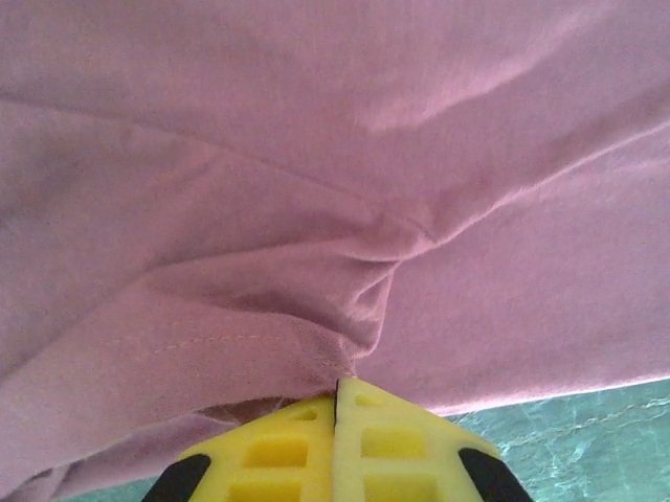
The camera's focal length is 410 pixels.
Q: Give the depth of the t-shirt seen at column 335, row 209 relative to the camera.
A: about 11.6 cm
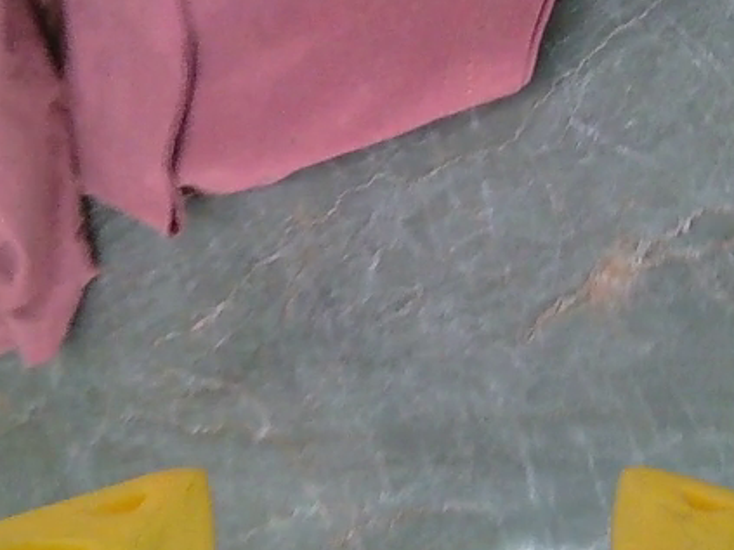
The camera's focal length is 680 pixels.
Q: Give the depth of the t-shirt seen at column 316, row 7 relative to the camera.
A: about 21.4 cm
